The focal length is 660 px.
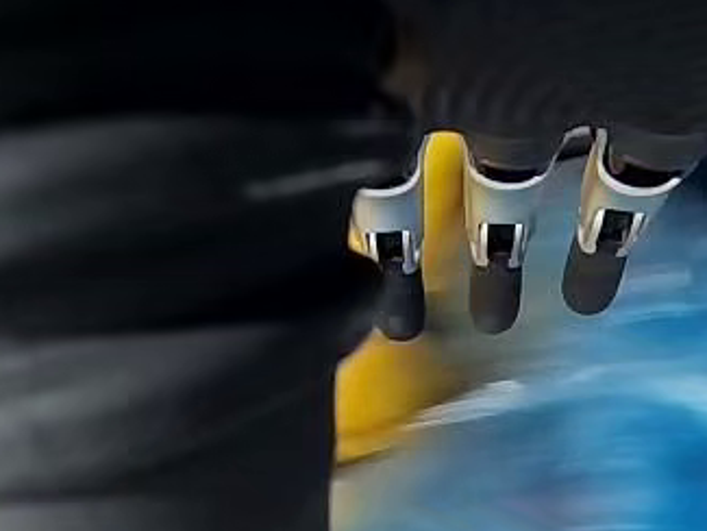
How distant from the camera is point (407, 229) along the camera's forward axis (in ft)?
0.518

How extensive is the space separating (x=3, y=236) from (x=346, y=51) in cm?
2.8

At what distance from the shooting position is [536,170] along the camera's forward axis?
137 mm

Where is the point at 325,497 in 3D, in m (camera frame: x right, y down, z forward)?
(-0.003, 0.024, 0.067)

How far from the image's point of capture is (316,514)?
65mm

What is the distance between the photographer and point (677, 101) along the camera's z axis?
0.081 m

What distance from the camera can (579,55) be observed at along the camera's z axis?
0.072m

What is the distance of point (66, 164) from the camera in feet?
0.153

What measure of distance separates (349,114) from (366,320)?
0.018 meters

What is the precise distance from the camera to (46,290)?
0.160 feet

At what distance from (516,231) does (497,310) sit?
0.028 m

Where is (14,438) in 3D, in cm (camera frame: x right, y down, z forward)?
(-2.4, 1.3, 5.1)

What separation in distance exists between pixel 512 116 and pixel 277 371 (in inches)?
1.90

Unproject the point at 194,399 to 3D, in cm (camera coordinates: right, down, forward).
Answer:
(-1.2, 1.0, 5.2)

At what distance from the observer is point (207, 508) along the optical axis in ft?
0.184

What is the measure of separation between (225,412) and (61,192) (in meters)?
0.019

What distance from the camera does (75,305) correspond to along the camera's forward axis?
0.050 metres
